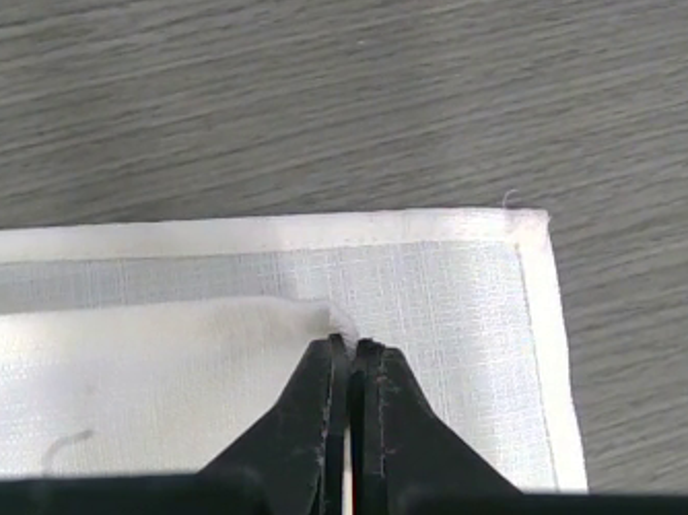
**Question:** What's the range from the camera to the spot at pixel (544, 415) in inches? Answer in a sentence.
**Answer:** The camera is separated from the spot at pixel (544, 415) by 8.3 inches.

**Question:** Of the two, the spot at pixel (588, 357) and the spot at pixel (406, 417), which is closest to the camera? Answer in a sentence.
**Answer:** Of the spot at pixel (406, 417) and the spot at pixel (588, 357), the one nearer the lens is the spot at pixel (406, 417).

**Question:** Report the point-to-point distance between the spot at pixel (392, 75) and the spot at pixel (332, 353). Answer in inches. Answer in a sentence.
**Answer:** The estimated distance from the spot at pixel (332, 353) to the spot at pixel (392, 75) is 3.8 inches.

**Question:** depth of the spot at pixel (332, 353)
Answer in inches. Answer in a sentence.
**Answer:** The spot at pixel (332, 353) sits 5.4 inches from the camera.

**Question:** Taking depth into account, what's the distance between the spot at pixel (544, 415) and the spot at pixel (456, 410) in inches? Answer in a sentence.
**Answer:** The distance separating the spot at pixel (544, 415) and the spot at pixel (456, 410) is roughly 1.0 inches.

